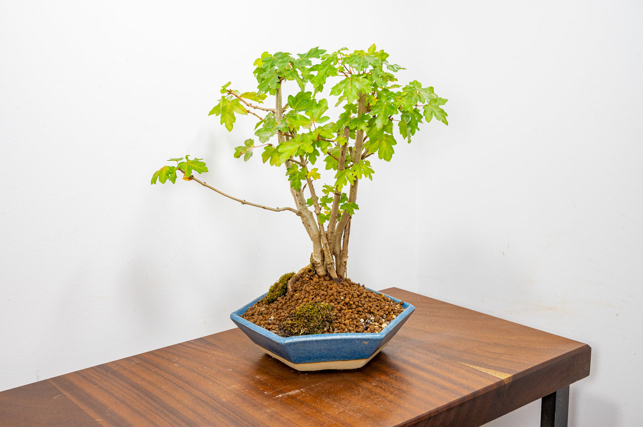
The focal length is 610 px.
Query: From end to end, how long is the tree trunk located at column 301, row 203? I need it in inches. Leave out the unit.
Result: 10.2
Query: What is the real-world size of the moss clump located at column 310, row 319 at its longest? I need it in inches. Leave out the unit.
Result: 2.5
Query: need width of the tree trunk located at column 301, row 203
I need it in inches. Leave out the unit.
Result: 0.5
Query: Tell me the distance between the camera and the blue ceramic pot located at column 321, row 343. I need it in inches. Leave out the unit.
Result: 27.8
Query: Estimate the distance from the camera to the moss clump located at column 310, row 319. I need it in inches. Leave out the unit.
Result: 28.3
